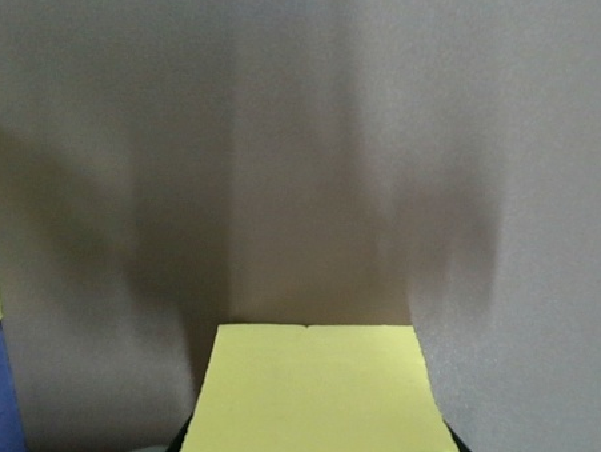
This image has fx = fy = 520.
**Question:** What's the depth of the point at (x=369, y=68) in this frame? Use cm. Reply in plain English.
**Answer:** The point at (x=369, y=68) lies at roughly 14.1cm from the camera.

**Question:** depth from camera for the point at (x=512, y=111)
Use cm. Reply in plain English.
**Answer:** From where the picture was taken, the point at (x=512, y=111) is about 14.2cm away.

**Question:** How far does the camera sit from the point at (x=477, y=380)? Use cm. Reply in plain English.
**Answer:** The camera is separated from the point at (x=477, y=380) by 16.8cm.

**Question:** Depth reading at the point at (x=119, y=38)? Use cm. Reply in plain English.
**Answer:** The point at (x=119, y=38) sits 14.2cm from the camera.

